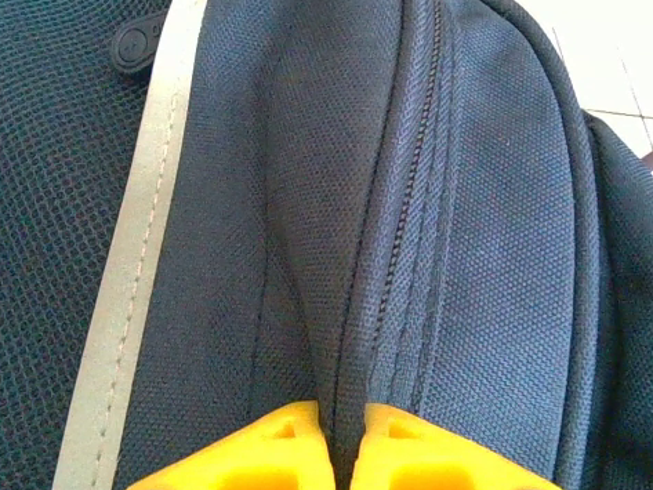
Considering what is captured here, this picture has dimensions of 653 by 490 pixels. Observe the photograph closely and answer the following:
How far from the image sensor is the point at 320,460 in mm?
72

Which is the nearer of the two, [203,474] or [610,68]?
[203,474]

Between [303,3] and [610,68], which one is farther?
[610,68]

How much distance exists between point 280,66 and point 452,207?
0.151 ft

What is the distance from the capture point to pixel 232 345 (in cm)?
10.7

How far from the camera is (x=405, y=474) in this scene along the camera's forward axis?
71 millimetres

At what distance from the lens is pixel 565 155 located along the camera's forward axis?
119 millimetres

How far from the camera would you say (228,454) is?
74 millimetres

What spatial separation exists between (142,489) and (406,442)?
3.5cm

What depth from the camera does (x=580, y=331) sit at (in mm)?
110

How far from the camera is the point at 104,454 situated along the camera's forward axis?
0.103 m

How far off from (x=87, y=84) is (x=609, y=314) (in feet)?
0.439

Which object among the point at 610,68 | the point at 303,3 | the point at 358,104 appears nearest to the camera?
the point at 358,104

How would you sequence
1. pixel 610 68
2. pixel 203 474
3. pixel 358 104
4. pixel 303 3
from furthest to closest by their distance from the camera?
pixel 610 68 → pixel 303 3 → pixel 358 104 → pixel 203 474

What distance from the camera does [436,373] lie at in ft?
0.314

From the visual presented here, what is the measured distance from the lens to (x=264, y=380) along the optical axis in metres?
0.103

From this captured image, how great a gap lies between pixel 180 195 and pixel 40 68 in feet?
0.169

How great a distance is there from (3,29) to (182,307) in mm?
86

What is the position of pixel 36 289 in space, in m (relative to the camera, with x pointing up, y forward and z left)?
(-0.010, 0.119, 0.063)

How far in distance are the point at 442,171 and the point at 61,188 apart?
0.277ft

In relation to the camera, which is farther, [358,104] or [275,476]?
[358,104]

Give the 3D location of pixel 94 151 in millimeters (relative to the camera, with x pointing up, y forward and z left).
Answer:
(22, 126, 54)

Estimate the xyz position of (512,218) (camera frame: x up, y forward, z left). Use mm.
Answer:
(5, 111, -38)
